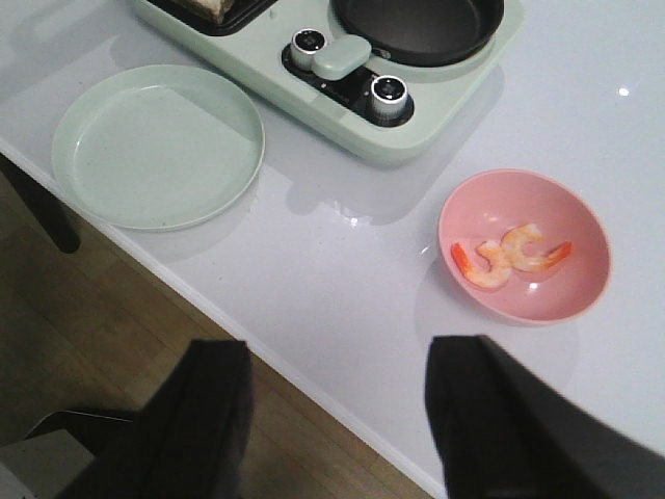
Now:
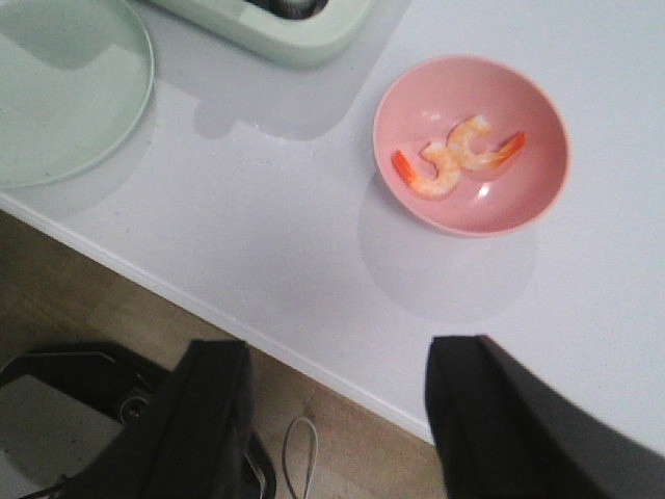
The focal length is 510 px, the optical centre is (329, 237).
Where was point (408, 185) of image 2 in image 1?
[464, 274]
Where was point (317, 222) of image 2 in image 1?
[379, 295]
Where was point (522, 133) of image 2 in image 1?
[569, 243]
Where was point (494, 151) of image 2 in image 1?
[543, 255]
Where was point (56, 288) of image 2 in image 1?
[104, 351]
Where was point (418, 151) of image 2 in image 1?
[475, 246]
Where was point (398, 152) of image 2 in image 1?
[457, 245]
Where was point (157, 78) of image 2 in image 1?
[263, 161]
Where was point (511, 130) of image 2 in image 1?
[560, 240]
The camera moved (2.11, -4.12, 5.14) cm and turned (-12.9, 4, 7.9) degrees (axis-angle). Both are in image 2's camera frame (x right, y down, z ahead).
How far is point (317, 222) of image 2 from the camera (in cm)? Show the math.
Same point in image 1: (379, 295)
Lens distortion: small
Corrected for the turn = (379, 295) rotated by (12.9, -4, -7.9) degrees = (343, 175)
Parallax in y = 175 - 222 = -47 px
Pixels from centre = 175 - 237 = -62 px
Depth = (focal length * move down - pixels from centre * move ahead) / parallax = (510 * (-4.12) - (-62) * 5.14) / (-47) = (-2101.2 - (-318.68)) / (-47) = -1782.52 / (-47) = 37.9 cm
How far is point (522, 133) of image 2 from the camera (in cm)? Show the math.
Same point in image 1: (569, 243)
Lens distortion: small
Corrected for the turn = (569, 243) rotated by (12.9, -4, -7.9) degrees = (524, 97)
Parallax in y = 97 - 133 = -36 px
Pixels from centre = 97 - 237 = -140 px
Depth = (focal length * move down - pixels from centre * move ahead) / parallax = (510 * (-4.12) - (-140) * 5.14) / (-36) = (-2101.2 - (-719.6)) / (-36) = -1381.6 / (-36) = 38.4 cm
